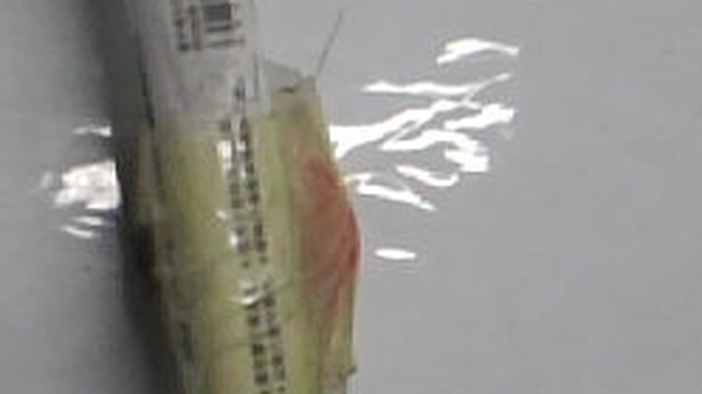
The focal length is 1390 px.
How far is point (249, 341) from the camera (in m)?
0.175
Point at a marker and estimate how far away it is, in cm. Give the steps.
Pixel: (238, 195)
Edges: (144, 231), (336, 175)
Size in the image = sqrt((336 - 144)**2 + (231 - 175)**2) = 200 px
Physical size ~ 2.7 cm
Distance = focal length * physical size / size in the image = 1390 * 2.7 / 200 = 18.8 cm
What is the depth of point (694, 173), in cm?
21.6
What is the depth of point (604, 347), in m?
0.216
